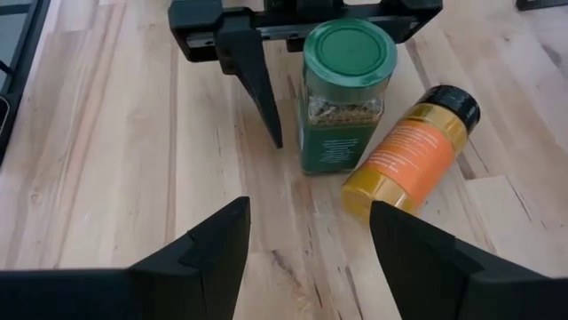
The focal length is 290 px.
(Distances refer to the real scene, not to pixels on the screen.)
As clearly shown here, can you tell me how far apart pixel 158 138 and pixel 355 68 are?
0.579 ft

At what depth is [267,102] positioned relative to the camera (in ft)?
0.63

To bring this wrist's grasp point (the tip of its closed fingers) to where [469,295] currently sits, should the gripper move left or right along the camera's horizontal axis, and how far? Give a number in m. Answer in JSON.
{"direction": "right", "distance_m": 0.028}

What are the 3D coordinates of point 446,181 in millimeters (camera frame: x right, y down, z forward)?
(125, 15, 221)

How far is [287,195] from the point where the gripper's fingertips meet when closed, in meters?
0.11

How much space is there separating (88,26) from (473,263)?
0.38 meters

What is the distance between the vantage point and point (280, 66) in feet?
0.89

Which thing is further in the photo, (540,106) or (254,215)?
(540,106)

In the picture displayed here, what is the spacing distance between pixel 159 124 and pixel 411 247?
22.5 cm

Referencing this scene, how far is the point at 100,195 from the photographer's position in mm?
218

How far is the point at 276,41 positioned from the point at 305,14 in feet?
0.34

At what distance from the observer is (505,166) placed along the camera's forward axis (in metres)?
0.23

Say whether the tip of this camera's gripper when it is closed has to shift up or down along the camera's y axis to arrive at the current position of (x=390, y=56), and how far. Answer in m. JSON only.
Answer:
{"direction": "up", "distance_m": 0.068}

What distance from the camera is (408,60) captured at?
27.3 cm

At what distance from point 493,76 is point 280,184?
8.82 inches

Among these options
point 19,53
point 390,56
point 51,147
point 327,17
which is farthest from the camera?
point 19,53

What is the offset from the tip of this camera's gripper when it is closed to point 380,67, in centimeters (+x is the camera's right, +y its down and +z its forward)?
(3.3, -6.2, 2.2)

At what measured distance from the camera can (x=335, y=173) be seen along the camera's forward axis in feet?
0.73

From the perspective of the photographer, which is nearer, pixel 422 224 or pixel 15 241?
pixel 422 224

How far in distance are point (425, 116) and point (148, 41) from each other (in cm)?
26.5

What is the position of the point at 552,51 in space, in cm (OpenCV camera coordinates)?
(25.8, -10.7, 27.7)

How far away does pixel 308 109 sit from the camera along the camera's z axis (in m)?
0.16

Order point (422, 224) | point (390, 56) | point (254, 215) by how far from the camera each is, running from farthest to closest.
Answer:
point (254, 215) → point (390, 56) → point (422, 224)

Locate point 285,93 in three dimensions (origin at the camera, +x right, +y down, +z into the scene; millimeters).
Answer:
(0, -61, 258)

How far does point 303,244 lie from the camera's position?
0.663ft

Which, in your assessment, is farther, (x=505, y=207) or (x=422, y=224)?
(x=505, y=207)

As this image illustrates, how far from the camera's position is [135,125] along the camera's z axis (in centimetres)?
24.5
